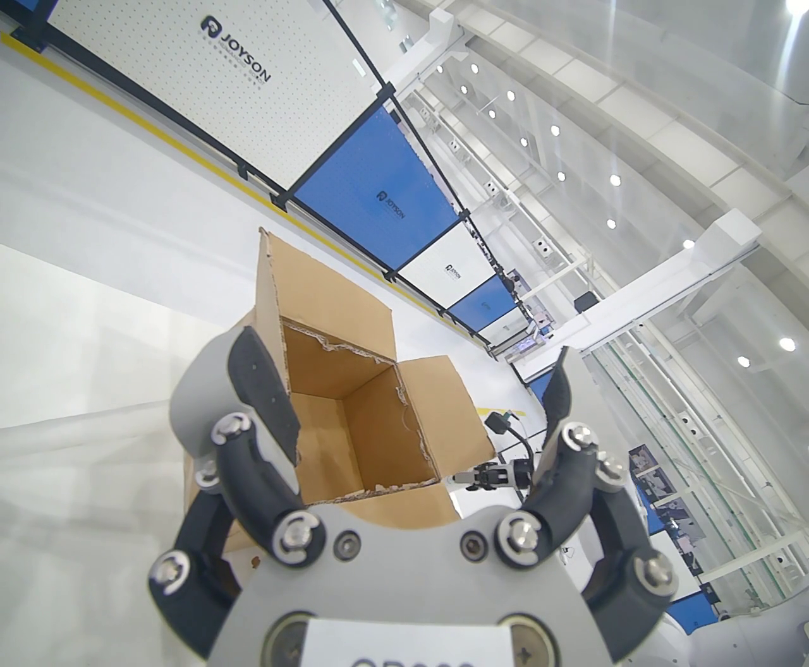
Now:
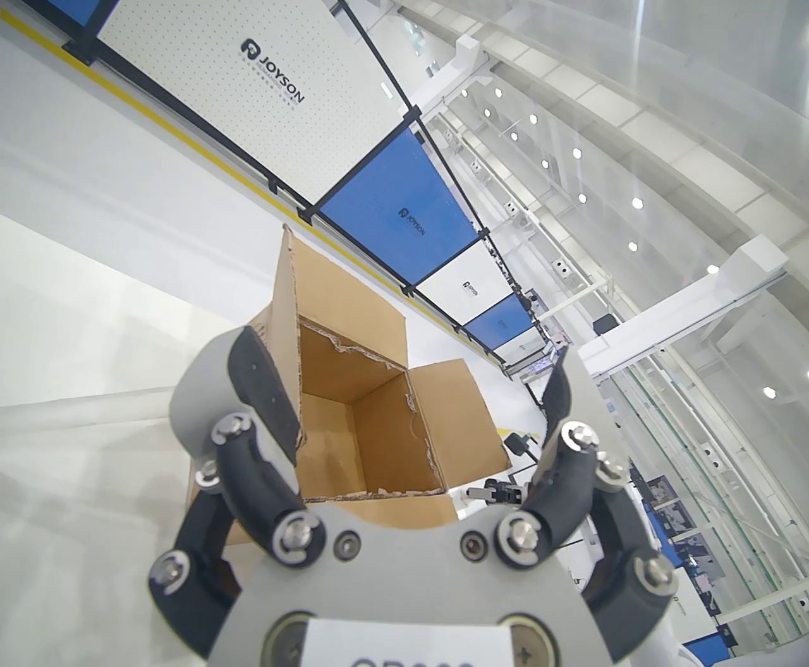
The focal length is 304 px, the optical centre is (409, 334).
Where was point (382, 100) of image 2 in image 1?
[354, 78]
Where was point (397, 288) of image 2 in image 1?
[379, 274]
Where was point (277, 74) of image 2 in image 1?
[240, 52]
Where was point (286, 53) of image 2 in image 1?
[249, 29]
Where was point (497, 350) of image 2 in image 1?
[481, 332]
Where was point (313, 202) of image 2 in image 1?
[287, 187]
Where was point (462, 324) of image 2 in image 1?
[446, 308]
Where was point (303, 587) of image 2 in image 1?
on the gripper
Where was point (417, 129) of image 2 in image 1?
[392, 107]
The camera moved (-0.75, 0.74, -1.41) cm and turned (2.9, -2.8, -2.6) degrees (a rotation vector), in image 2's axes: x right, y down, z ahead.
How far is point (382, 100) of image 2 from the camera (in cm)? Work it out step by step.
In image 1: (354, 78)
Lens distortion: too large to triangulate
Estimated depth ≈ 192.1 cm
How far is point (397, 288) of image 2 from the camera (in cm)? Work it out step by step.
In image 1: (379, 274)
Lens distortion: small
Corrected for the turn = (379, 274) rotated by (-2.9, 2.8, 2.6) degrees = (397, 289)
Disparity in y = 289 - 288 = 1 px, too small to triangulate
Estimated depth ≈ 328.7 cm
